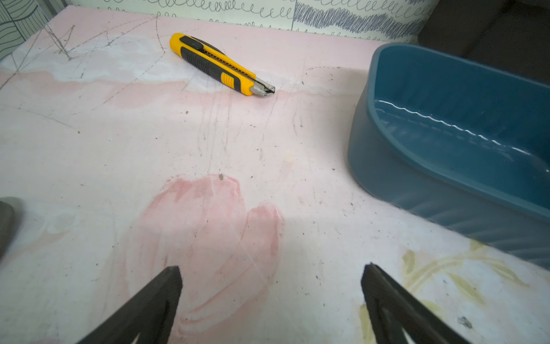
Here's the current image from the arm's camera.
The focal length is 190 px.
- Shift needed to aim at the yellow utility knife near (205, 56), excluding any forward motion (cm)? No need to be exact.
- Left 8 centimeters, up 9 centimeters
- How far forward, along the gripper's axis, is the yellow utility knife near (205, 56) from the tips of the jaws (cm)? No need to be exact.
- Approximately 20 centimeters
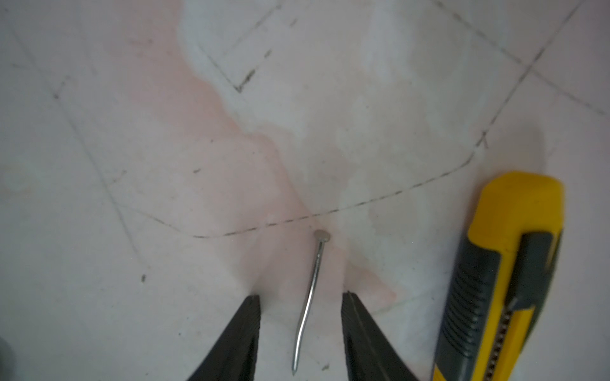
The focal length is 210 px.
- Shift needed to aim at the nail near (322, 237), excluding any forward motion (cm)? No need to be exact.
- Right 1 centimeter, up 3 centimeters
